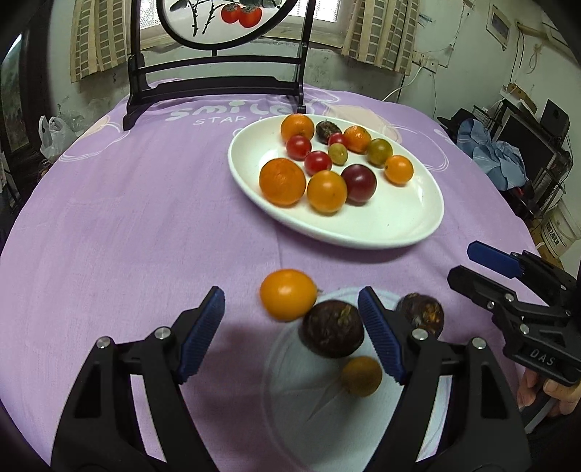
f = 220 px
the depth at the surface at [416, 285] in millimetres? 175 mm
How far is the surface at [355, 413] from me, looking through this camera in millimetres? 105 mm
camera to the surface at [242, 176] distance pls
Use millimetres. 201 mm
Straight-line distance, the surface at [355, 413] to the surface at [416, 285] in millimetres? 122 mm
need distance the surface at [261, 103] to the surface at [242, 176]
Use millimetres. 268 mm
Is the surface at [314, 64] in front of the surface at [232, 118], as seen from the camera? no
